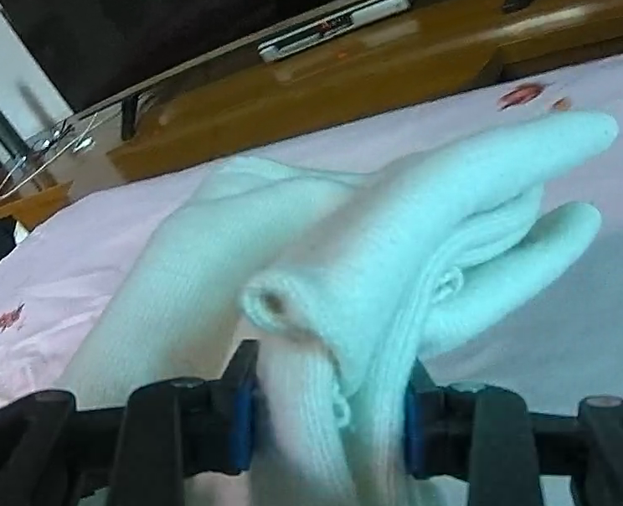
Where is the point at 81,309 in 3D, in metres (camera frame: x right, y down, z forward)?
(-0.199, 0.051, 0.515)

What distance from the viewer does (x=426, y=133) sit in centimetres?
45.6

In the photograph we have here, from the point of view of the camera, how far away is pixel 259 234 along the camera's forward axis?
16.4 centimetres

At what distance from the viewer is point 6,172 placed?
1.641 meters

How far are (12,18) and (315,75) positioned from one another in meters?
0.724

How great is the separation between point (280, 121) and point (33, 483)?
0.911m

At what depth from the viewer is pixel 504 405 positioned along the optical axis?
0.090 m

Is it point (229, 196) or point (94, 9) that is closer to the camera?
point (229, 196)

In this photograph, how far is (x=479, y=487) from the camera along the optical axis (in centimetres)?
6.9

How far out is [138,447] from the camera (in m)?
0.078

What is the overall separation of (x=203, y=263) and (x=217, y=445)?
7.0 centimetres

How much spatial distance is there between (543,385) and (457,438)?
16.9 centimetres

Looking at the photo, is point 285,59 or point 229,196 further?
point 285,59

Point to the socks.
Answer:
[385, 245]

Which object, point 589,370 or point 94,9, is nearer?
point 589,370

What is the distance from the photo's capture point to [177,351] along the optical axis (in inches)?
6.16

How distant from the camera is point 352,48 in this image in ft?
3.092

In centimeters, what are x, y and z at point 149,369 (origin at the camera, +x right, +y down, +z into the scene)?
(-4.1, 3.0, 15.4)
